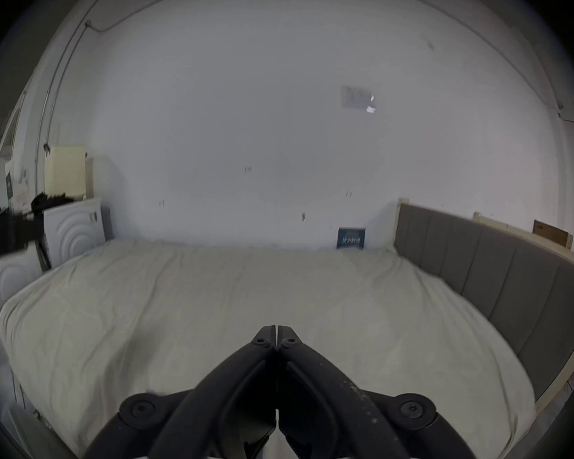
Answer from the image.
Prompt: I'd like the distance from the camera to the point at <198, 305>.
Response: 50.8 centimeters.

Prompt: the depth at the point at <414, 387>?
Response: 24.4 centimeters.

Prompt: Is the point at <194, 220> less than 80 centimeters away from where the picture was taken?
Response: No.

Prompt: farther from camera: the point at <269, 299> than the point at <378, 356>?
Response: Yes.

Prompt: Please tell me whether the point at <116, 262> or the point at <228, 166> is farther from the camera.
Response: The point at <228, 166>.

